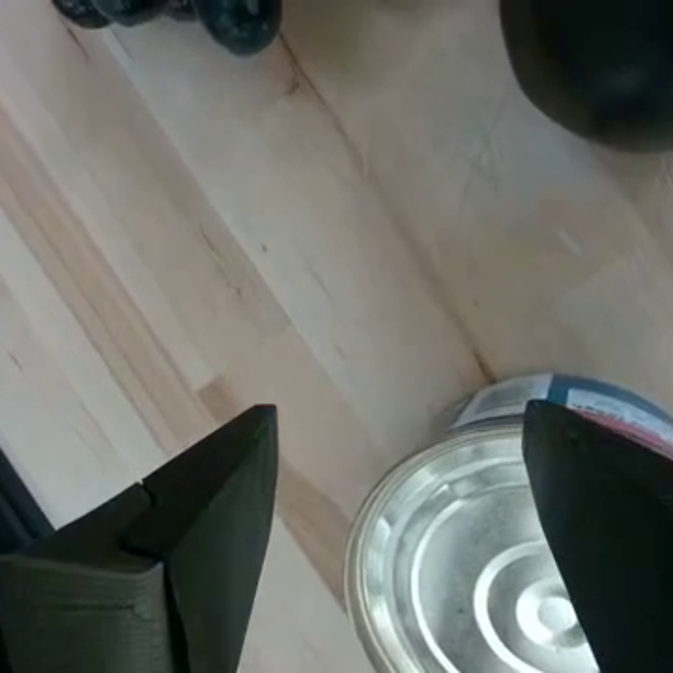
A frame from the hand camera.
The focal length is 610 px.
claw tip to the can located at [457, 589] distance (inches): 1.6
